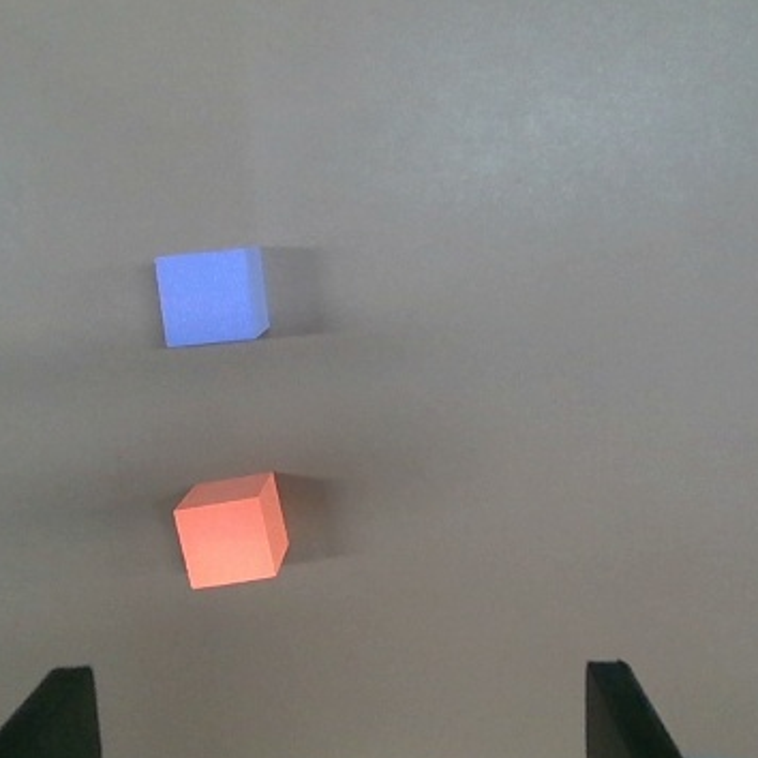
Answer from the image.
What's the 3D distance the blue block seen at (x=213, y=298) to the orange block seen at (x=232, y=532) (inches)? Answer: 6.4
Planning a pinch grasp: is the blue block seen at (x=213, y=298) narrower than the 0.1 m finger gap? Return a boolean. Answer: true
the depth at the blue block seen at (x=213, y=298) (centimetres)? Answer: 53.9
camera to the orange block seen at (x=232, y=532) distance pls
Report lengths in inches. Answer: 22.7
